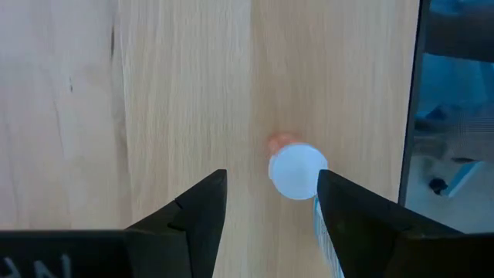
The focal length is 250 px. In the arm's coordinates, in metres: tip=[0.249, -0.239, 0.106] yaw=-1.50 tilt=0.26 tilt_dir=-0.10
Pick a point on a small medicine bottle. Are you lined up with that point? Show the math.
Small medicine bottle: at (297, 171)
Going straight down, the gripper lands at: (270, 180)
Gap right in the picture ~ 0.012 m
Gap up in the picture ~ 0.004 m
Picture right, in the arm's axes = (cos(yaw), sin(yaw)) = (cos(-1.50), sin(-1.50)) = (0.071, -0.997)
Picture up, in the arm's axes = (-sin(yaw), cos(yaw)) = (0.997, 0.071)
Move = gap right * picture right + gap up * picture up = 0.012 * (0.071, -0.997) + 0.004 * (0.997, 0.071) = (0.005, -0.012) m
Goal = tip + move = (0.249, -0.239) + (0.005, -0.012) = (0.254, -0.251) m
Distance to move = sqrt(0.005**2 + (-0.012)**2) = 0.013 m
Lined up (within 0.02 m)? 0.013 < 0.02, so yes
